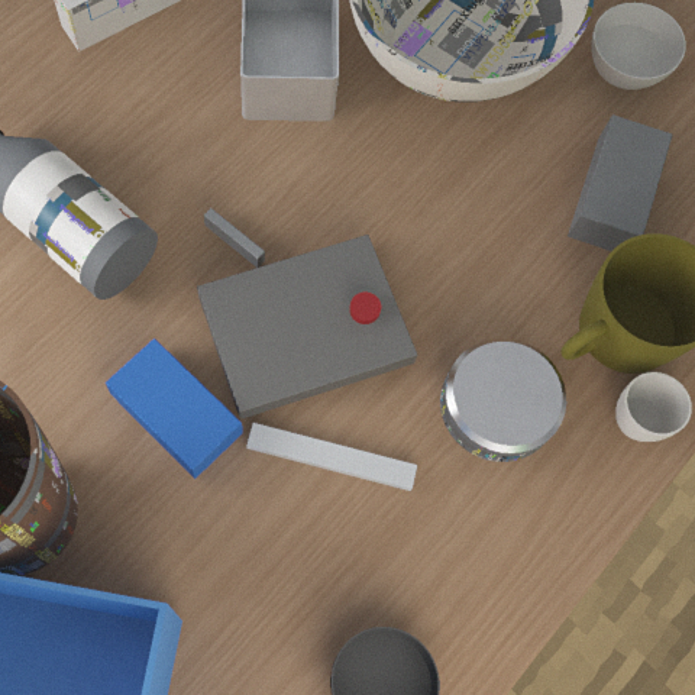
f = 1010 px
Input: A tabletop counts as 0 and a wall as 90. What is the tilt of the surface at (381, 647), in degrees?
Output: 0 degrees.
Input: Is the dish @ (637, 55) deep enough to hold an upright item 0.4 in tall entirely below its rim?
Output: Yes.
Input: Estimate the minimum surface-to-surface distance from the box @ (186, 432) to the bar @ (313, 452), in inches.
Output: 0.2 in.
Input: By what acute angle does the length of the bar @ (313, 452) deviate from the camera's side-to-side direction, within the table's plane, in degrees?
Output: 13 degrees.
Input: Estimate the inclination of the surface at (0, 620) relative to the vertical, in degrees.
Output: 90 degrees.
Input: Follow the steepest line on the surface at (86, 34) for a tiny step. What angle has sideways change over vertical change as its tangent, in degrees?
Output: 0 degrees.
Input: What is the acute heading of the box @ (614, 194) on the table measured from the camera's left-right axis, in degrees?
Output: 70 degrees.
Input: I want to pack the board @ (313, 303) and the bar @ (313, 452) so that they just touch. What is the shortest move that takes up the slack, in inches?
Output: 0.3 in.
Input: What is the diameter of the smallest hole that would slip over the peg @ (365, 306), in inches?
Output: 0.9 in.
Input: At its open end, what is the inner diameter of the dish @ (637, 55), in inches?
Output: 2.8 in.
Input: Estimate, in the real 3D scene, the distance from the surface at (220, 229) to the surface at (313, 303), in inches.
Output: 3.7 in.
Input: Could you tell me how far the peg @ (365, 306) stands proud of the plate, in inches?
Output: 0.3 in.
